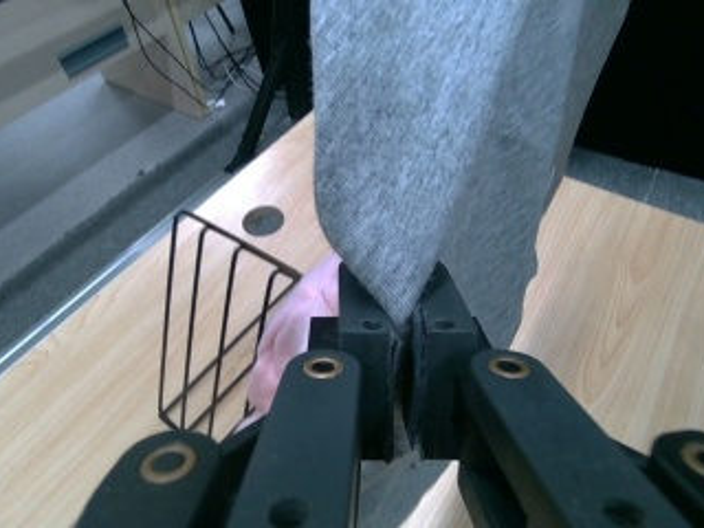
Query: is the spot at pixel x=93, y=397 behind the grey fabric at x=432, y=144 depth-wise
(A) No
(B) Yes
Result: B
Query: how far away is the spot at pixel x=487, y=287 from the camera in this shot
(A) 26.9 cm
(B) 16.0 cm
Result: B
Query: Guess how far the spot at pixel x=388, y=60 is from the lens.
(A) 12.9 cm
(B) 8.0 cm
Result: B
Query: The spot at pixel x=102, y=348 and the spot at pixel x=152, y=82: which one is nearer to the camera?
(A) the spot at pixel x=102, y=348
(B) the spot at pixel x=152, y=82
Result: A
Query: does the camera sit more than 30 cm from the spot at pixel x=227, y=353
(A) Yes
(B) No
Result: A
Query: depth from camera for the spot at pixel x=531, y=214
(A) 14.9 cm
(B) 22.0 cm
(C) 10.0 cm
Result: A
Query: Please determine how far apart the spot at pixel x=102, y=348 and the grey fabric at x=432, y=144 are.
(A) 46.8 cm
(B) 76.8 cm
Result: A
